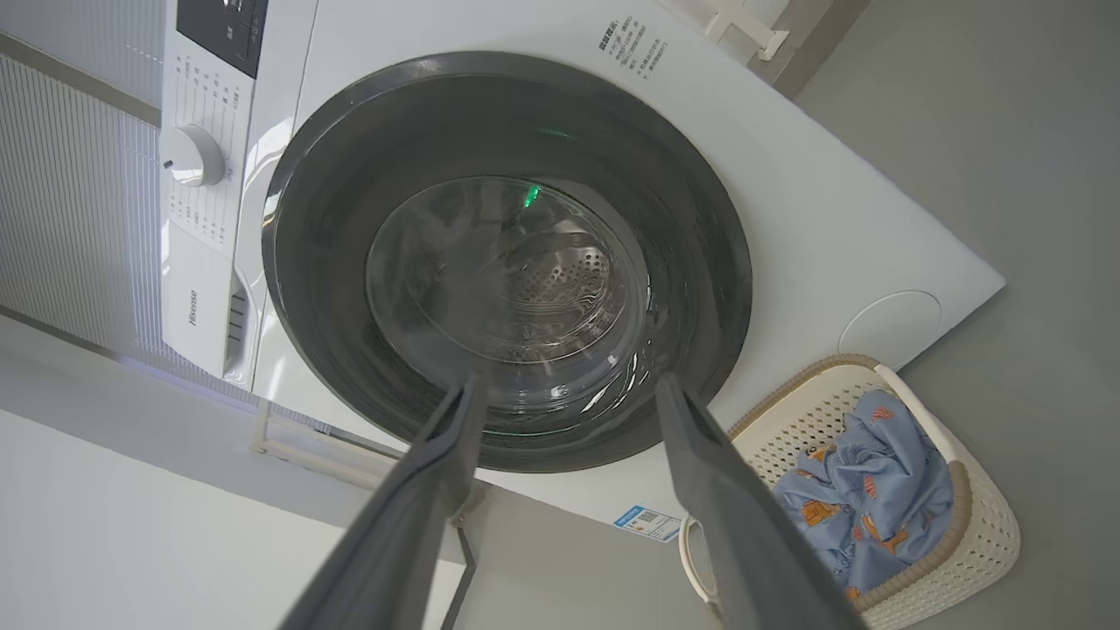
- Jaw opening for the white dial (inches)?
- The width of the white dial is 1.9 in.
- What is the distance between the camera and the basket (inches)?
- The picture puts the basket at a depth of 19.4 in.
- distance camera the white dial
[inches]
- The distance between the lens and the white dial is 14.4 in.
